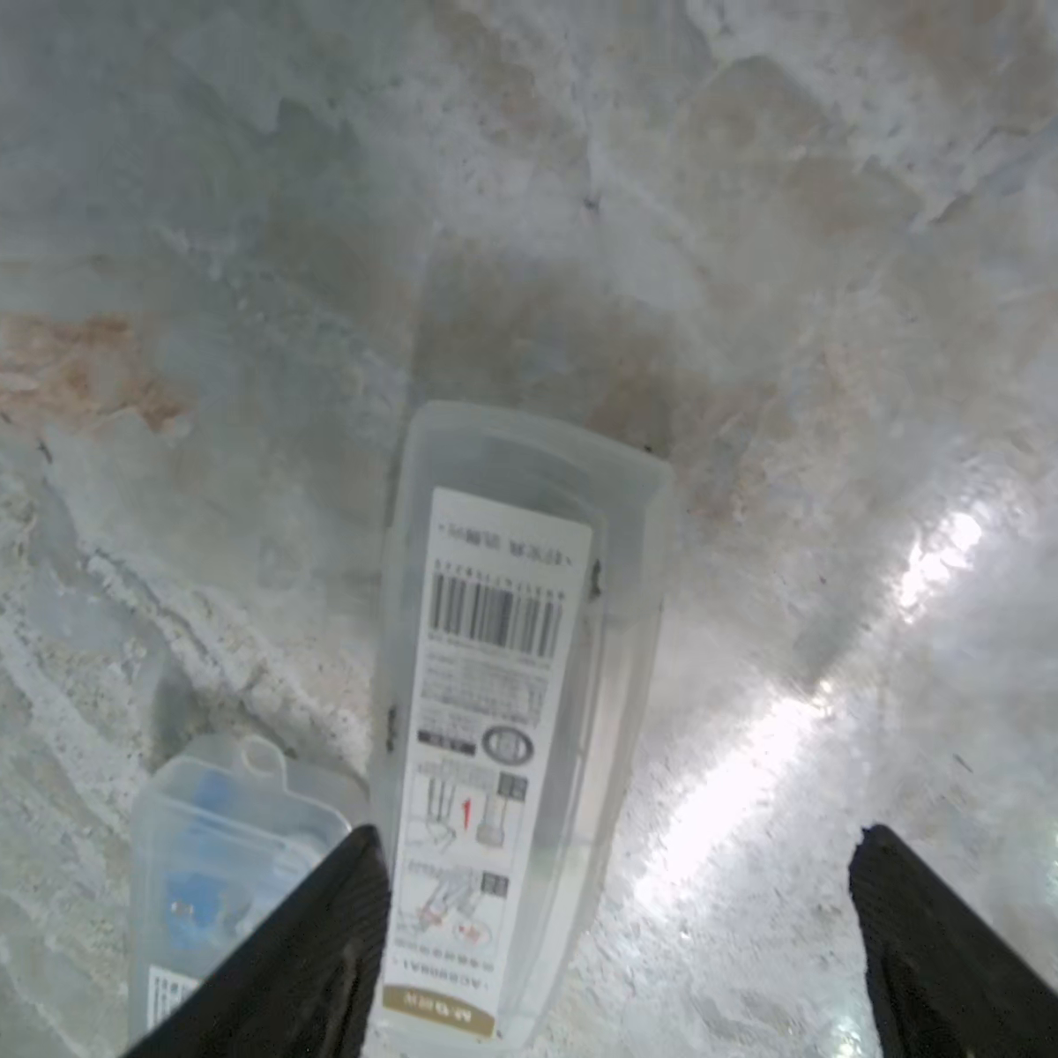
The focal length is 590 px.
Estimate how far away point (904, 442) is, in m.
0.103
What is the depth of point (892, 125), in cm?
8.9
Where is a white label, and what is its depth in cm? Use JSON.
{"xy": [509, 556], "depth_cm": 9.3}
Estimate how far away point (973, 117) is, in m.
0.088
